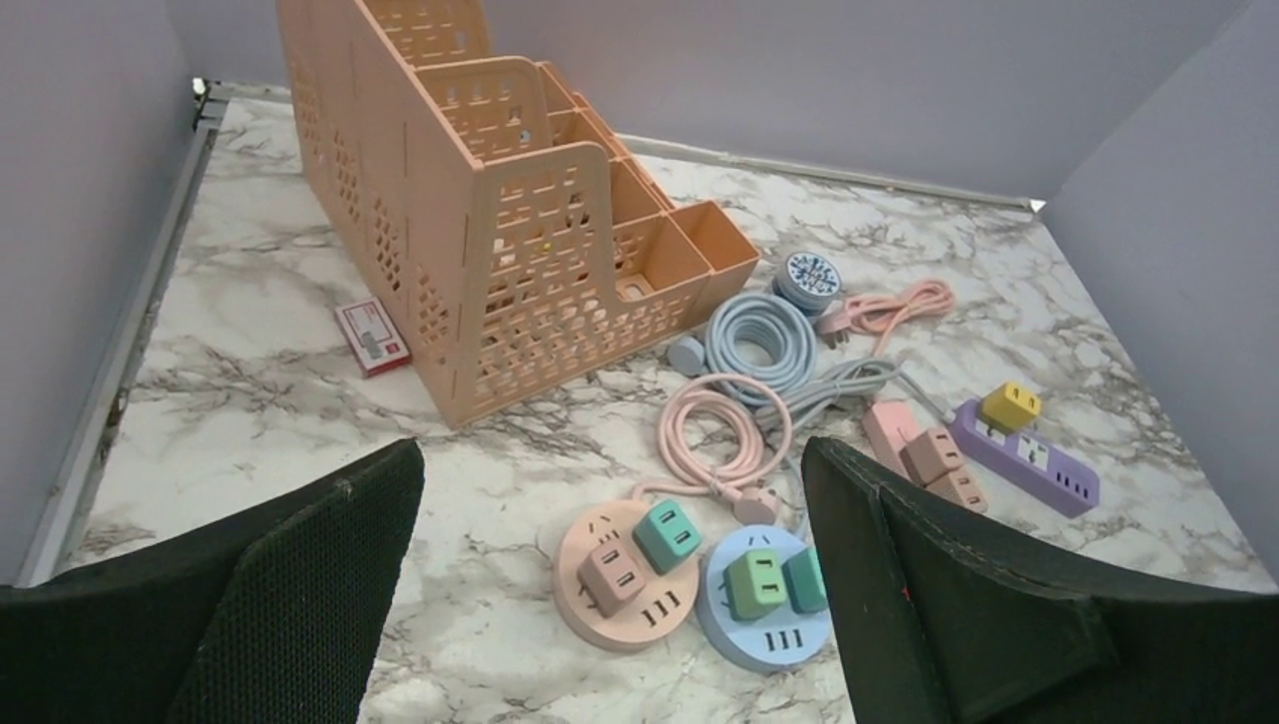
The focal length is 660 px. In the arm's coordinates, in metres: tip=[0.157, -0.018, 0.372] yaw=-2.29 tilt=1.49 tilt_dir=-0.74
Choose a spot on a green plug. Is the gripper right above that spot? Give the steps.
Green plug: pixel (753, 576)
Where the gripper would land: (490, 701)
Gap right in the image: about 0.168 m
Gap up in the image: about 0.074 m
Image right, in the arm's axes = (cos(yaw), sin(yaw)) = (cos(-2.29), sin(-2.29)) = (-0.659, -0.752)
Image up, in the arm's axes = (-sin(yaw), cos(yaw)) = (0.752, -0.659)
Move = gap right * image right + gap up * image up = 0.168 * (-0.659, -0.752) + 0.074 * (0.752, -0.659) = (-0.055, -0.175) m
Goal = tip + move = (0.157, -0.018) + (-0.055, -0.175) = (0.102, -0.193) m
Distance to move = sqrt((-0.055)^2 + (-0.175)^2) = 0.183 m
Lined up (within 0.02 m)? 0.183 >= 0.02, so no
